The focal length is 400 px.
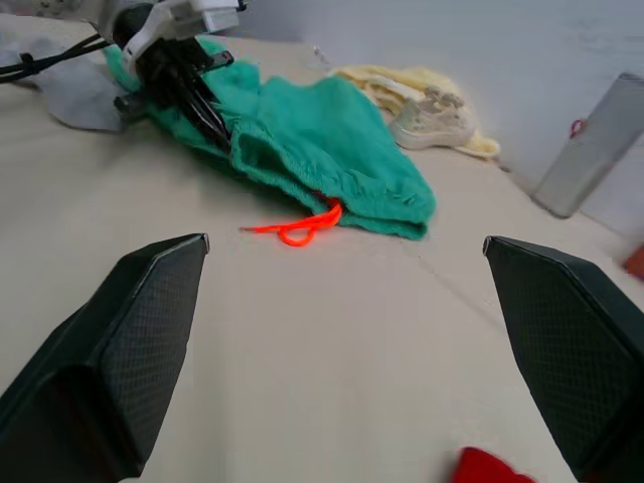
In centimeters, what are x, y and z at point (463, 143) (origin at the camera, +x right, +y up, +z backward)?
(24.5, 16.3, -69.1)

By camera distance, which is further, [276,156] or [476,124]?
[476,124]

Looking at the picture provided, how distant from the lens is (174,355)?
0.080 metres

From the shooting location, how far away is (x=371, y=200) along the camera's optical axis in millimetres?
398

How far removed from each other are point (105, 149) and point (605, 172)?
0.615 metres

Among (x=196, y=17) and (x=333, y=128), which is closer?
(x=196, y=17)

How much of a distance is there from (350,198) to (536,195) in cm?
38.1

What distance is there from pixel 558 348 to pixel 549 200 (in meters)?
0.611

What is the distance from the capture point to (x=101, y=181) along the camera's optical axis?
33.1cm

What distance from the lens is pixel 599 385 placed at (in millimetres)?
61

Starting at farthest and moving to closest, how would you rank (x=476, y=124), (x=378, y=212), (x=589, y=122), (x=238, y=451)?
(x=476, y=124) > (x=589, y=122) > (x=378, y=212) > (x=238, y=451)

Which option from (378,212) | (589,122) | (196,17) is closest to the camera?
(196,17)

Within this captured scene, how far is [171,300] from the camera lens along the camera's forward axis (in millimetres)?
79

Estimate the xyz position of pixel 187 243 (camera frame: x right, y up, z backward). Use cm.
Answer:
(-3.1, -0.1, -9.2)

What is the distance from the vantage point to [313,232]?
35.7 cm

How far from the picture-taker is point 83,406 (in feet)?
0.187

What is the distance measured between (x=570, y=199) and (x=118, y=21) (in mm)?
598

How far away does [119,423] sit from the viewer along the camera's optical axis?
0.060m

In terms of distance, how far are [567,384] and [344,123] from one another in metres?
0.450

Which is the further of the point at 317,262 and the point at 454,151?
the point at 454,151

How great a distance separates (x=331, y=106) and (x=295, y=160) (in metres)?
0.191

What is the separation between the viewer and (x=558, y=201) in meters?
0.587

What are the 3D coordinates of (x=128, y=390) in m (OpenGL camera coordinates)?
(-0.030, -0.024, -0.062)
